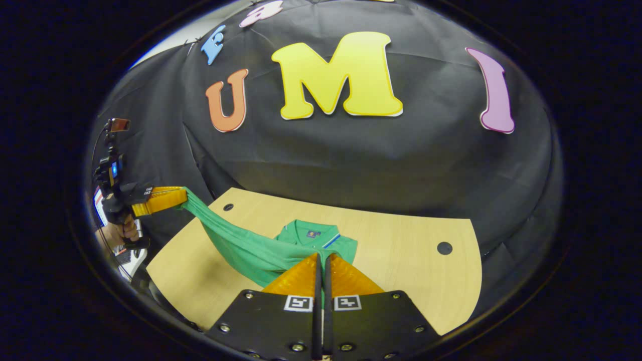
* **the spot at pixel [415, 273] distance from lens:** 0.296 m
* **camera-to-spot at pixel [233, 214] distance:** 0.594 m
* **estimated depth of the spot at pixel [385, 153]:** 0.390 m
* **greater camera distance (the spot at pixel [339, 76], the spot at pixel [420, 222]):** the spot at pixel [420, 222]
